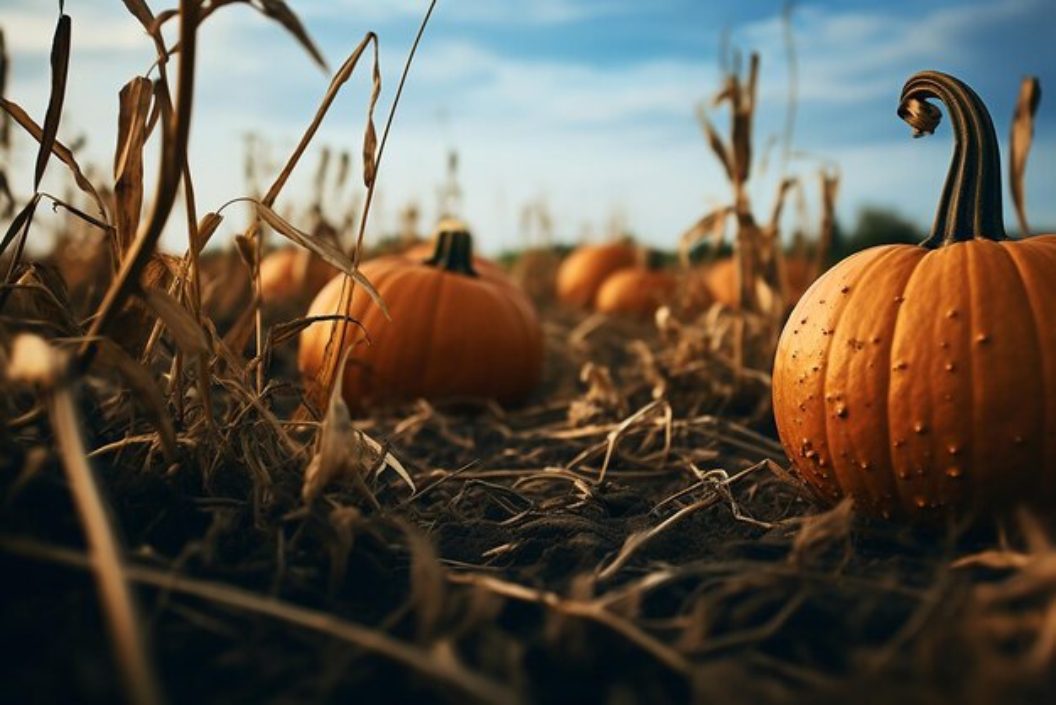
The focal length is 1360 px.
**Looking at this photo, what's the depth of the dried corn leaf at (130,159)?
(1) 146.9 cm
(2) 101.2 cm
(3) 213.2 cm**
(2)

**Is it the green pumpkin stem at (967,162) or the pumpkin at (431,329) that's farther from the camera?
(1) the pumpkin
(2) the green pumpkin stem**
(1)

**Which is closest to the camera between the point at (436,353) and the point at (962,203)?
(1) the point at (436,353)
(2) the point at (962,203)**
(2)

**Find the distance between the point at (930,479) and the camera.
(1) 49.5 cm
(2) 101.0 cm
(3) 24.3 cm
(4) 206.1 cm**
(2)

